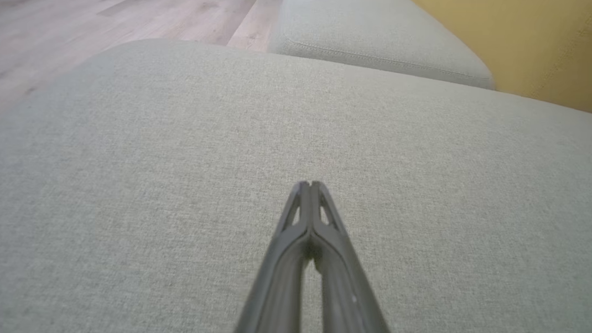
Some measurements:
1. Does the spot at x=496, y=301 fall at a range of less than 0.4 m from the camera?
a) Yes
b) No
a
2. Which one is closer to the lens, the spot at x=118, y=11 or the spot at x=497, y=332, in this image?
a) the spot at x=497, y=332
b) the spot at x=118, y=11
a
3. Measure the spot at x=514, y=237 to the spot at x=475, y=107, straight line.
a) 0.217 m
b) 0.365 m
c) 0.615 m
a
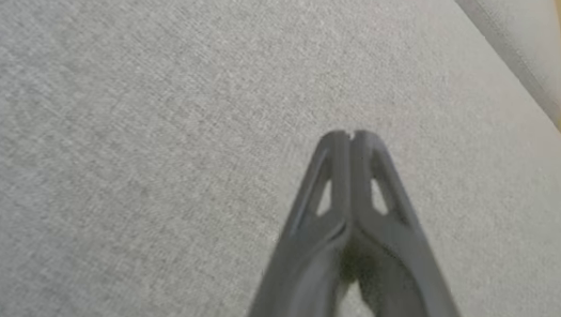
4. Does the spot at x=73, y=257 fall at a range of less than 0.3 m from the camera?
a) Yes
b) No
a
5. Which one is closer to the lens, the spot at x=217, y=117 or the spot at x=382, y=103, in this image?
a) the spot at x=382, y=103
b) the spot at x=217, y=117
b
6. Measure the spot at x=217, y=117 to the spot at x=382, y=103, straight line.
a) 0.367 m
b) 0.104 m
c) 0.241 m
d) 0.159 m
b
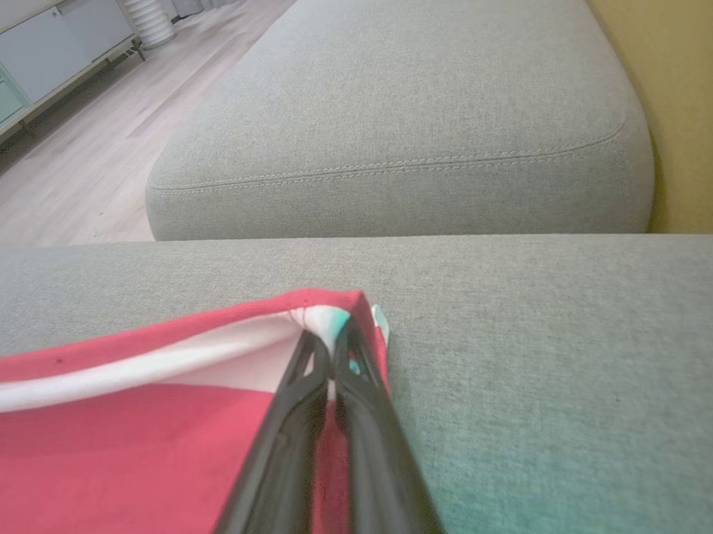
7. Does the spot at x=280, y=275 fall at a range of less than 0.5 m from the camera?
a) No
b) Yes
b
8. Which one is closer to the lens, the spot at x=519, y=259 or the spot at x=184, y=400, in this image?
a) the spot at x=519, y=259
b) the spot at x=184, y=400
b
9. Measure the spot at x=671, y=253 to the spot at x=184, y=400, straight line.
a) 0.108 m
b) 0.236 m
b
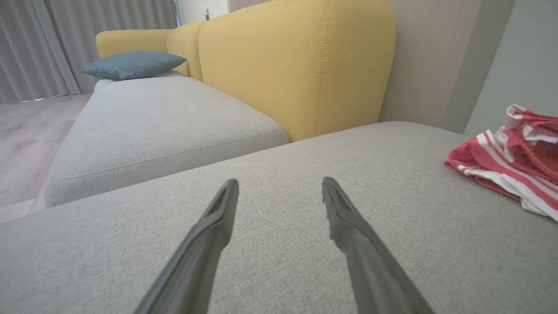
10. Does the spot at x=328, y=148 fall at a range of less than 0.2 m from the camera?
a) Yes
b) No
b
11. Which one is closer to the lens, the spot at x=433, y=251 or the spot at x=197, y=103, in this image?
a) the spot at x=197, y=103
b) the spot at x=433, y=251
b
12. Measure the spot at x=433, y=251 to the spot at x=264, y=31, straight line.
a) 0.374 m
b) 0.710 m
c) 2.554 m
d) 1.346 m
b
